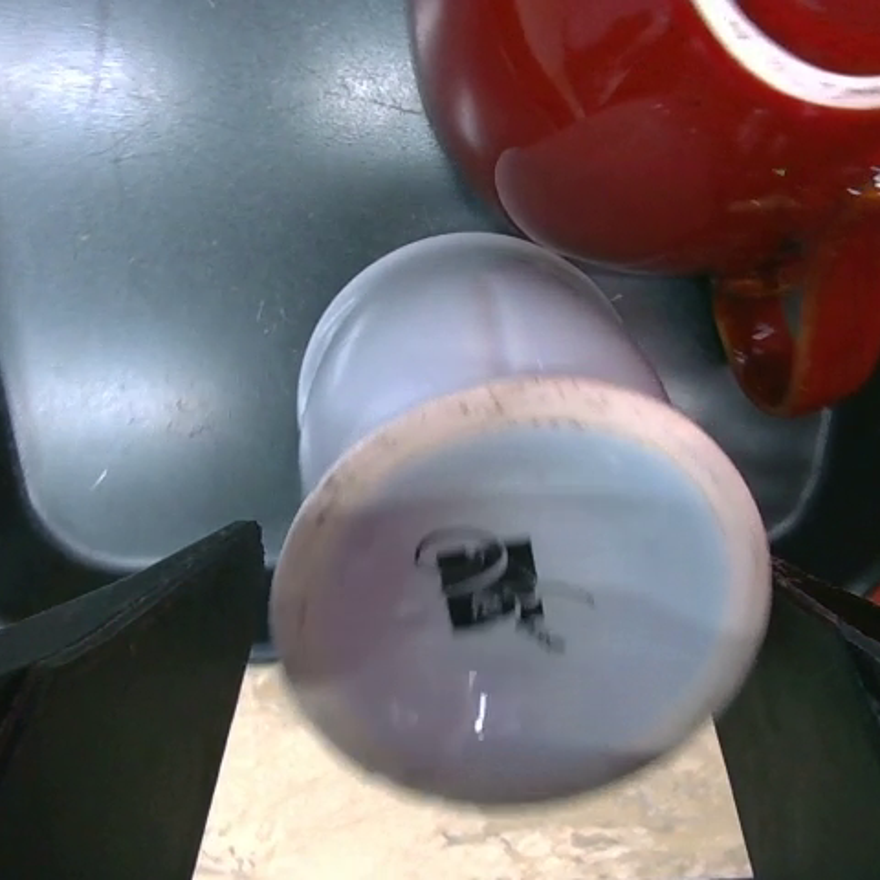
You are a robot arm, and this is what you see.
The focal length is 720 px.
Is there more horizontal room between the handle and the right edge of the photo than between it and the left edge?
Answer:
no
If the gripper ignored the item closer to the image's top edge, which of the handle or the red glazed mug @ (758, 145) would it pick?
Answer:
the handle
Drag the handle horizontally toward the nearest side edge of the frame. Which of its sides is at the front, left or right?
Answer:
right
In the image, which direction should the white ceramic mug @ (521, 594) be nudged to increase its distance from the red glazed mug @ (758, 145), left or right?
Answer:
left
